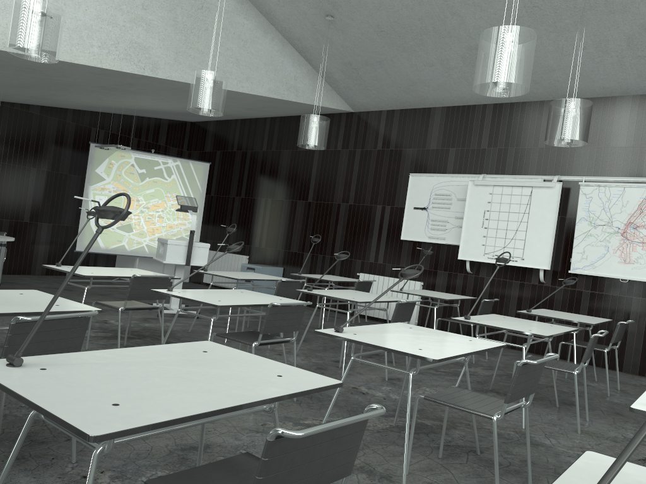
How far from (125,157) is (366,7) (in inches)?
194

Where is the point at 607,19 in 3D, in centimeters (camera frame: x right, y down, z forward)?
(288, -226, 566)

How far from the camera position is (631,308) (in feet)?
21.1

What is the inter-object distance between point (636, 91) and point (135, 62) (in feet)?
18.7

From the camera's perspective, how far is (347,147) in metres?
9.08

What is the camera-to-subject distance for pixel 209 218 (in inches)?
430

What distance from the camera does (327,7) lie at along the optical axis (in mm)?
6795

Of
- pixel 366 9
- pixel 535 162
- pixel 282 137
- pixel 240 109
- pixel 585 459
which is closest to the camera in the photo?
pixel 585 459

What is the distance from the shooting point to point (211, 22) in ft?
21.9

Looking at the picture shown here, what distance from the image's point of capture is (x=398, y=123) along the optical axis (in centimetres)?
855

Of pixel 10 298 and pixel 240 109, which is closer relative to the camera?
pixel 10 298

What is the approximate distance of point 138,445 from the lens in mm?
2795

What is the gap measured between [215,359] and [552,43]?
5.79 meters

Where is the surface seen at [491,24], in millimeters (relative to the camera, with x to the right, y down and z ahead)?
(1877, -2425, 6224)

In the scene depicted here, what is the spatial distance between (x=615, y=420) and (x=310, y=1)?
18.0ft

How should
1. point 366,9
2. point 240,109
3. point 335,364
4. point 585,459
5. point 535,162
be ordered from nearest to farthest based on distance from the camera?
point 585,459
point 335,364
point 366,9
point 535,162
point 240,109

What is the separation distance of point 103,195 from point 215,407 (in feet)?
28.1

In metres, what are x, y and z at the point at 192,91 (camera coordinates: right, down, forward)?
(-1.26, -1.46, 5.40)

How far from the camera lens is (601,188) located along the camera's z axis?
21.6 ft

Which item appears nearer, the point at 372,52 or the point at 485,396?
the point at 485,396

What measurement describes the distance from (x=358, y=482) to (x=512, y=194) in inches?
209

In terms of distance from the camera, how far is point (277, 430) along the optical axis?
123cm

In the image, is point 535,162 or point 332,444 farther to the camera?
point 535,162
